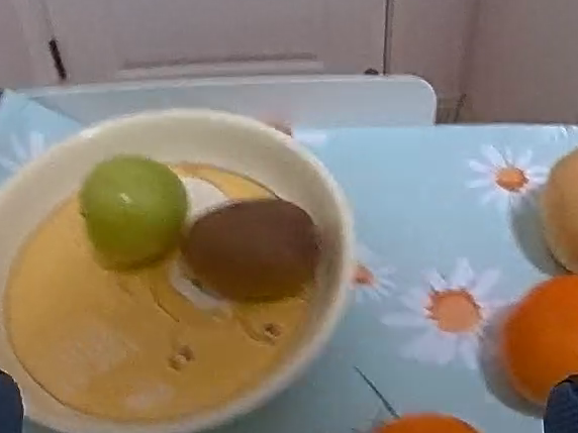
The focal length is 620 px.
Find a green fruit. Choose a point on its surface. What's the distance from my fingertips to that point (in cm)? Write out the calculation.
Where the fingertips would meet: at (286, 358), depth ≈ 13.1 cm
Green fruit: at (130, 201), depth ≈ 28.8 cm
Ahead = object depth - fingertip depth = 28.8 - 13.1 = 15.7 cm
Right of the fingertips ≈ -7.4 cm
Down from the fingertips ≈ -3.3 cm
Total distance = √(ahead² + right² + down²) = √(15.7² + (-7.4)² + (-3.3)²) = 17.7 cm
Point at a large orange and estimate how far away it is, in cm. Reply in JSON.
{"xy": [569, 328], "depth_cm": 23.2}
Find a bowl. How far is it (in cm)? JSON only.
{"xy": [243, 145], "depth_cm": 34.9}
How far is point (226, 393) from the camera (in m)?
0.26
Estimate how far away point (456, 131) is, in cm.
38.2
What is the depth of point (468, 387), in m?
0.27
